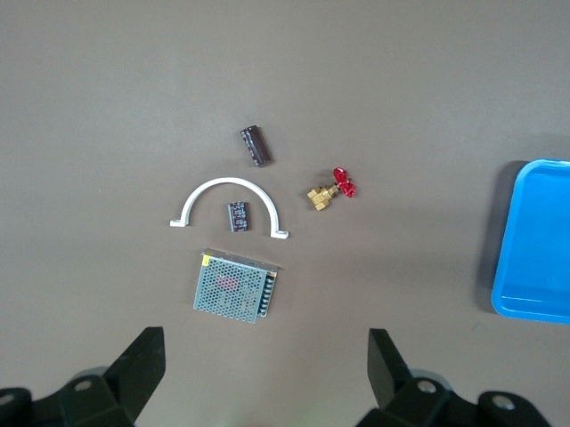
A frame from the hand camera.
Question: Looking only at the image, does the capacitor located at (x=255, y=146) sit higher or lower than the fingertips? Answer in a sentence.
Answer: The capacitor located at (x=255, y=146) is higher in the image.

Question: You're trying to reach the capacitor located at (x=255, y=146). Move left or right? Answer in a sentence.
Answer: Compared with the jaws, the capacitor located at (x=255, y=146) is off to the left.

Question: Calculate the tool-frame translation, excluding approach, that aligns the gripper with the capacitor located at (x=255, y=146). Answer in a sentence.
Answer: To line the gripper up with the capacitor located at (x=255, y=146) in its own frame, it should move 43 millimeters to the left and 141 millimeters up.

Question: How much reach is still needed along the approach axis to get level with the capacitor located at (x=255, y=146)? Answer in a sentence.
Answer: The remaining forward travel before the fingers are even with the capacitor located at (x=255, y=146) is 403 millimeters.

